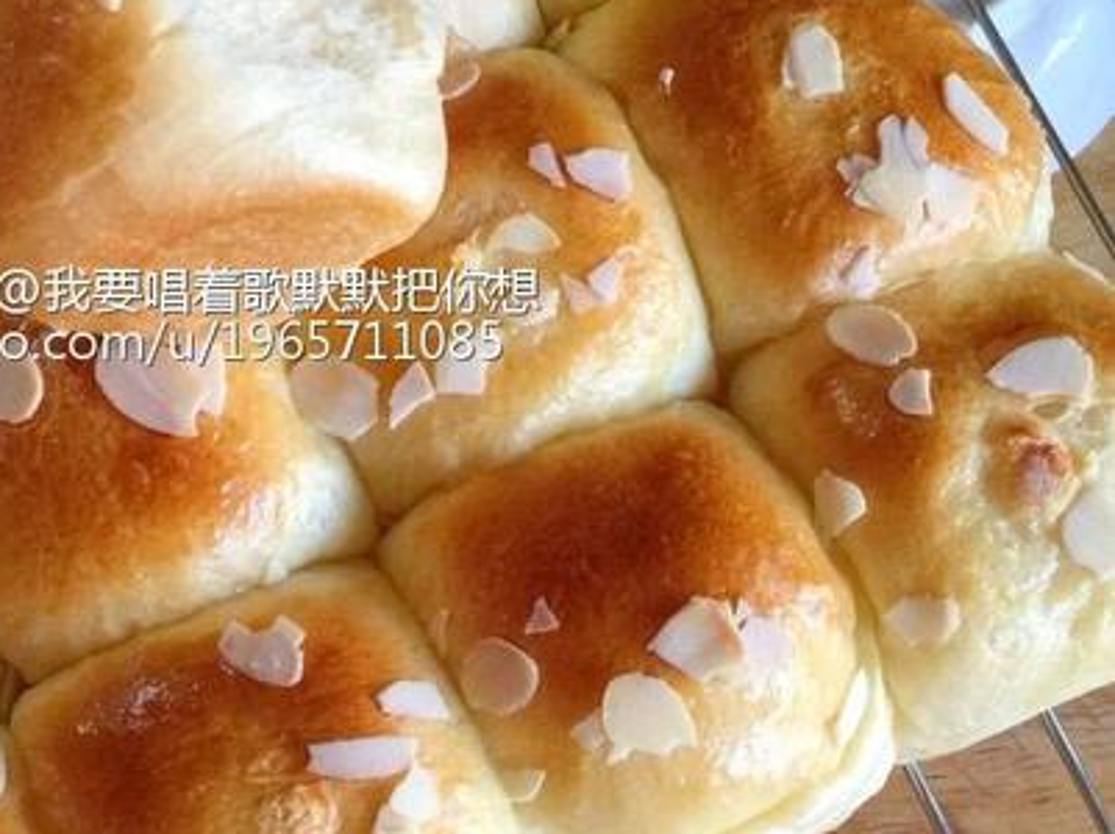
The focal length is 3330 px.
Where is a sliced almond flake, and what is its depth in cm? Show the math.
Pixel: (162, 390)
Edges: (95, 382), (223, 398)
Apparent span = √((223 − 95)² + (398 − 382)²) = 129 px
True span ≈ 1.7 cm
Depth = focal length × true span ÷ apparent span = 3330 × 1.7 ÷ 129 = 43.9 cm
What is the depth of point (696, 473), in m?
0.429
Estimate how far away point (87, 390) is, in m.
0.432
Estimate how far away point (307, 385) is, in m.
0.440
